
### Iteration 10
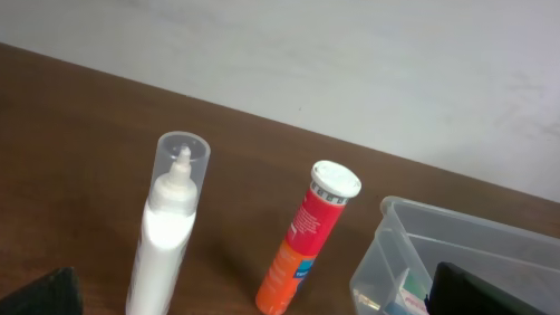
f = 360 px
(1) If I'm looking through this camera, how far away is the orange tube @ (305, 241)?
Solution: Approx. 26.1 centimeters.
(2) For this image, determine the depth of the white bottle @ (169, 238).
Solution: Approx. 19.8 centimeters.
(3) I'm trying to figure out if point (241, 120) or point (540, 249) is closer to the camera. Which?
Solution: Point (540, 249).
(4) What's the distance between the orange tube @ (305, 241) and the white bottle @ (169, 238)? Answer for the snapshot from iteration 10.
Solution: Approx. 10.3 centimeters.

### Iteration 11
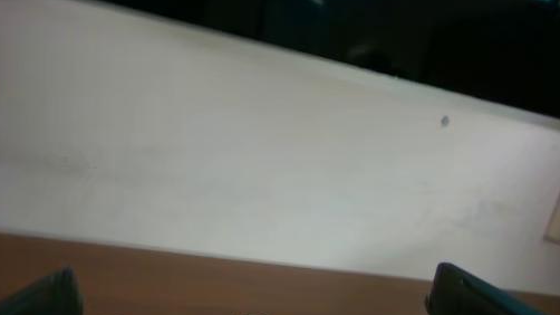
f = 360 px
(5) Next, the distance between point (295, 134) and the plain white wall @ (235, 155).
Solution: Approx. 11.2 centimeters.

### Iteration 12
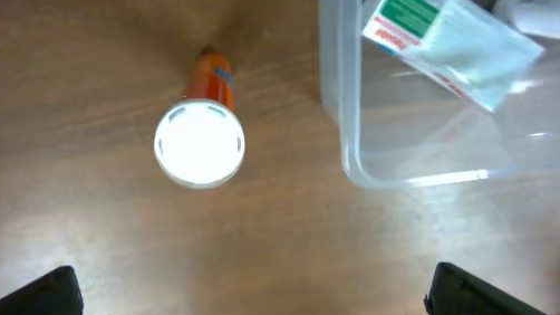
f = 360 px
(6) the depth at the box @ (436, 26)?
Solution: Approx. 23.1 centimeters.
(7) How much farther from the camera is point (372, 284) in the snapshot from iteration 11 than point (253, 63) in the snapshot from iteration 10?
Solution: 11.9 centimeters.
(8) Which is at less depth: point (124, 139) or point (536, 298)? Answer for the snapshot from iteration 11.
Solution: Point (124, 139).

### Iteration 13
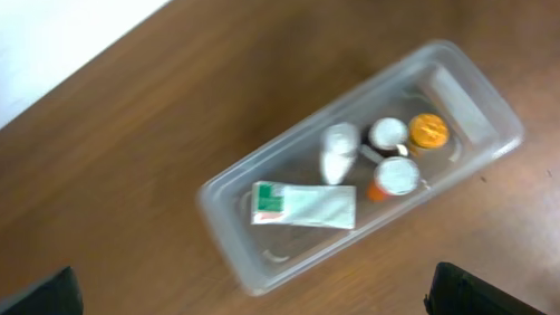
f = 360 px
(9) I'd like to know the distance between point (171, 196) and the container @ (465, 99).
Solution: Approx. 38.9 centimeters.
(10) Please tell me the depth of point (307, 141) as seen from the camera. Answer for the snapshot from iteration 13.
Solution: Approx. 45.5 centimeters.

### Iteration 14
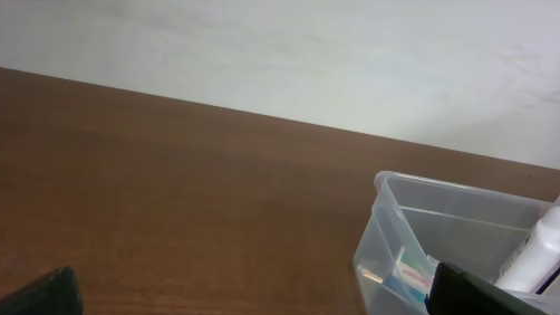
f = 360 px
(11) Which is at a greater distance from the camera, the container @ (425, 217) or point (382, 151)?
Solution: Point (382, 151).
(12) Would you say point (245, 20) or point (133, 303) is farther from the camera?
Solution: Point (245, 20).
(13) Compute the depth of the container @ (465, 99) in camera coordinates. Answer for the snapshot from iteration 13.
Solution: Approx. 41.5 centimeters.
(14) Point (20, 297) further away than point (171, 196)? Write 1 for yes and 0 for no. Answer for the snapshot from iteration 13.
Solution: 0
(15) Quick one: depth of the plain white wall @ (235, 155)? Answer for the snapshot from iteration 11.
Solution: Approx. 63.3 centimeters.
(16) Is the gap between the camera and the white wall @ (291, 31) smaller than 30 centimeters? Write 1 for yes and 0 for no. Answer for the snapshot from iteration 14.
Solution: 0
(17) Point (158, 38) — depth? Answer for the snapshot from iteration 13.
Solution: Approx. 55.2 centimeters.
